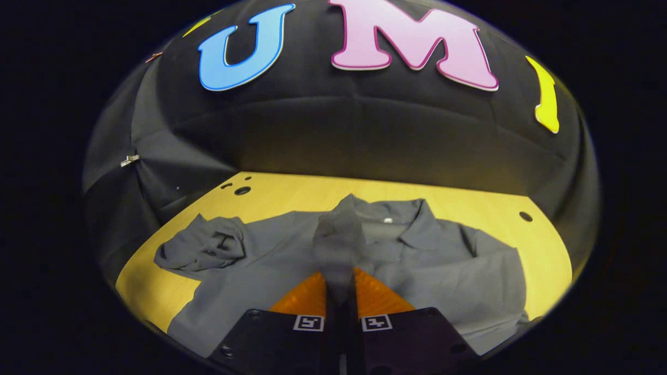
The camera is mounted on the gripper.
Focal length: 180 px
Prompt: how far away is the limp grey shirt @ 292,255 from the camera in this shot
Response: 25.7 centimetres

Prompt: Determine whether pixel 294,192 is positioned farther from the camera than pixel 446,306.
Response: Yes

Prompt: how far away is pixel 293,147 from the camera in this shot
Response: 45.9 centimetres

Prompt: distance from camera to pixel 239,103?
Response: 36.4 centimetres

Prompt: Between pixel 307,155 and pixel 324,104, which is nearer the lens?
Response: Pixel 324,104

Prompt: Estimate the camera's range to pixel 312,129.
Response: 40.7 centimetres

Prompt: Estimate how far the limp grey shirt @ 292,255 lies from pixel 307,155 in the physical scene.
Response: 31.2 centimetres

